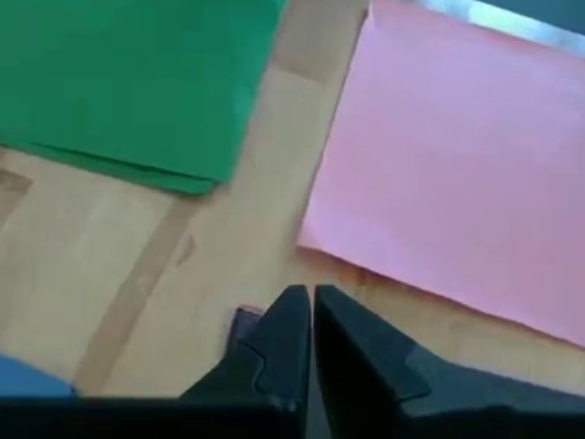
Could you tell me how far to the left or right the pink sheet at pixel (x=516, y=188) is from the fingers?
About 14.8 cm to the right, I think.
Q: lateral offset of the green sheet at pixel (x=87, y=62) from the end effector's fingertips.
11.8 cm to the left to line up with the green sheet at pixel (x=87, y=62).
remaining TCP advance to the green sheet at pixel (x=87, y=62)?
Roughly 22.0 cm ahead of the tips.
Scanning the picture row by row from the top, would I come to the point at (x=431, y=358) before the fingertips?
No.
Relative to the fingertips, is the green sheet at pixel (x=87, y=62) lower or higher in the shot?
The green sheet at pixel (x=87, y=62) is higher in the shot.
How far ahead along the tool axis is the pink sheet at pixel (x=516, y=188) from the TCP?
18.1 cm from the fingertips.
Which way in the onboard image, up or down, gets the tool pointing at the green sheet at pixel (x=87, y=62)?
Up, as the camera sees it.
